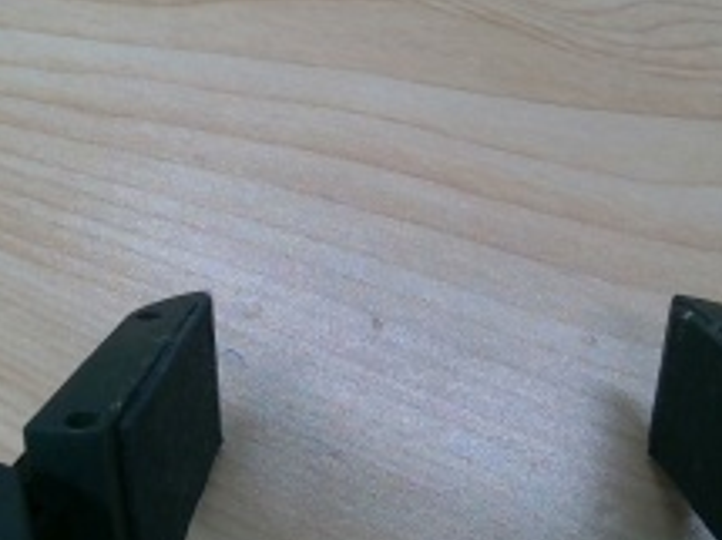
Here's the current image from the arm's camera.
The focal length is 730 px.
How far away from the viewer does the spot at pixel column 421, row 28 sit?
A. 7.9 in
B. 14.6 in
A.

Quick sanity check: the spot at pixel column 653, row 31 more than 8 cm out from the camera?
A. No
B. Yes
B.

